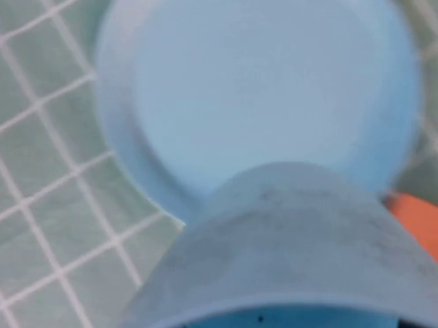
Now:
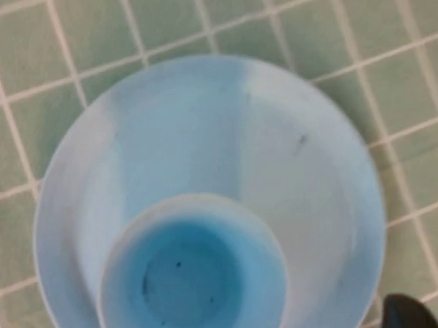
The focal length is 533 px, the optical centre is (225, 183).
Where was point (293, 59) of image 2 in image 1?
out of view
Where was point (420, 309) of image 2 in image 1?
on the gripper
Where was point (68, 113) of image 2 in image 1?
[104, 7]
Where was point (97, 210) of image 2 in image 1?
[146, 86]
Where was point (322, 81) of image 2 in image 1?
out of view
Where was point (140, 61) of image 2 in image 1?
out of view
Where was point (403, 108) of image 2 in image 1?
out of view
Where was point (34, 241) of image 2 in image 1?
[100, 119]
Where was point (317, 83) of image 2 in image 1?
out of view
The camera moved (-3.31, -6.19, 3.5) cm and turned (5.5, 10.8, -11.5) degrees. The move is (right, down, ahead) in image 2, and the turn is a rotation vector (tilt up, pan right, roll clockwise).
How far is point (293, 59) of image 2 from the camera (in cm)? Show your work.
In image 1: out of view, so can't triangulate
Estimated depth ≈ 33.9 cm
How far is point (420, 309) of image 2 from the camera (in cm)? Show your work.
In image 1: it moves with the camera, so can't triangulate
Estimated depth ≈ 10.3 cm
